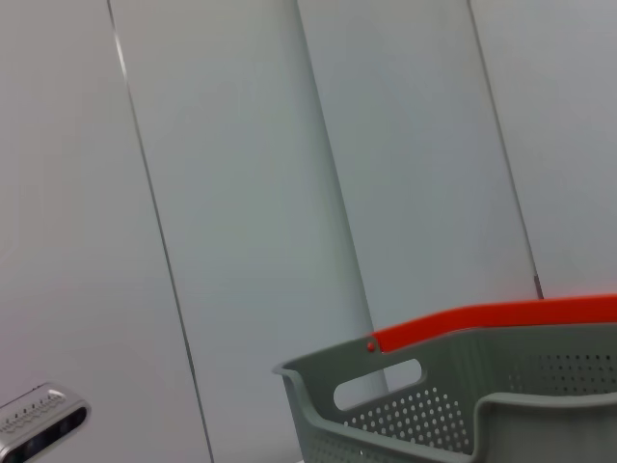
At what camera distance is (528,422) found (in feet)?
0.89

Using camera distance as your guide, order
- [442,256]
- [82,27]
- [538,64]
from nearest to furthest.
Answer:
[538,64] < [442,256] < [82,27]

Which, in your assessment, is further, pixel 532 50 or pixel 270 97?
pixel 270 97

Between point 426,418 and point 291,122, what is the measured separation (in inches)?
20.87

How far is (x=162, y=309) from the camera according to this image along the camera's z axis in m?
0.85

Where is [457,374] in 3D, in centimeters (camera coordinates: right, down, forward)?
(15.2, 15.0, 62.6)

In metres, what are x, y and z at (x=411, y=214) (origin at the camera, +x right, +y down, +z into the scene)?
(0.124, -0.025, 0.751)

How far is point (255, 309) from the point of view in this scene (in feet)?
2.96

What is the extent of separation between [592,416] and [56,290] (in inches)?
28.12

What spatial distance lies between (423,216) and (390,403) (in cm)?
24.2

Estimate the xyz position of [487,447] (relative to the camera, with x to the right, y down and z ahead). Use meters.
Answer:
(0.086, 0.107, 0.294)

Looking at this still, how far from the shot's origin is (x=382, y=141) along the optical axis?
30.75 inches

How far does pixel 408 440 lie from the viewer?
59.6cm

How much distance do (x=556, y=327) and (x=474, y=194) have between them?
16.7 cm

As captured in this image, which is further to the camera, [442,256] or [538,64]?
[442,256]

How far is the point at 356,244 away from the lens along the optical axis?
892 millimetres

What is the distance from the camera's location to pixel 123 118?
853mm

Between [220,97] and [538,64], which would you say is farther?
[220,97]

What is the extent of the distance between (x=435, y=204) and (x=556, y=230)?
0.17 metres

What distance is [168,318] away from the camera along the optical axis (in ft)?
2.78

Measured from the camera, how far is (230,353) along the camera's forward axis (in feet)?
2.88

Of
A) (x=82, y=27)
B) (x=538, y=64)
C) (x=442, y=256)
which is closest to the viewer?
(x=538, y=64)

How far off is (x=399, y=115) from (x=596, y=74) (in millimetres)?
277
